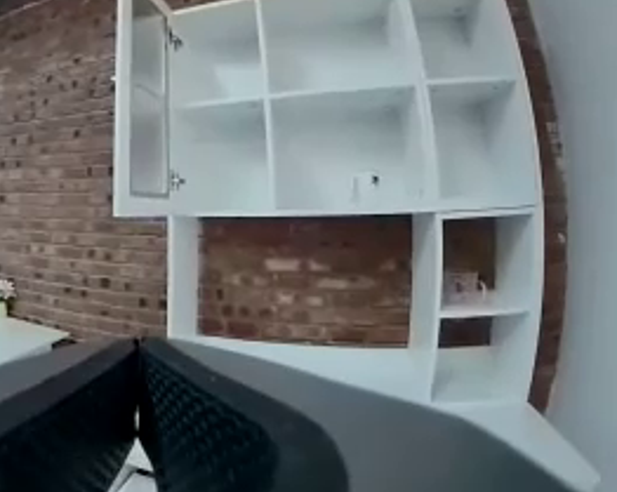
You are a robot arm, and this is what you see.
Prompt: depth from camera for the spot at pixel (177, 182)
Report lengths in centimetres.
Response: 96.0 centimetres.

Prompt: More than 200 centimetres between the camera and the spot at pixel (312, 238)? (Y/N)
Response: N.

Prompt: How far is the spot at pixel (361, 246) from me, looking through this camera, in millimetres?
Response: 1289 millimetres.

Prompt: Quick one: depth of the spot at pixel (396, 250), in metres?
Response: 1.290 metres.

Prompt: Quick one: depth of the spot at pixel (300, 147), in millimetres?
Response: 1188 millimetres.

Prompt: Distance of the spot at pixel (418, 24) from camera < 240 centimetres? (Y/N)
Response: Y.

